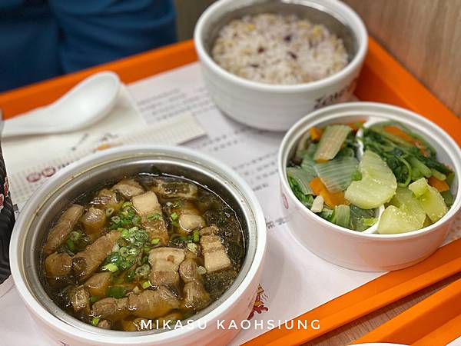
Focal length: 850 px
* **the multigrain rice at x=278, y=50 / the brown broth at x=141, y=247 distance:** 0.227 metres
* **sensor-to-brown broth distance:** 0.543 metres
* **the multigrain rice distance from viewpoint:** 0.687 metres
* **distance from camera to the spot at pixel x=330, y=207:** 0.573 metres
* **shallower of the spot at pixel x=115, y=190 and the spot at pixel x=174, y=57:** the spot at pixel x=115, y=190
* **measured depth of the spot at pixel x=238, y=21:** 0.715 metres
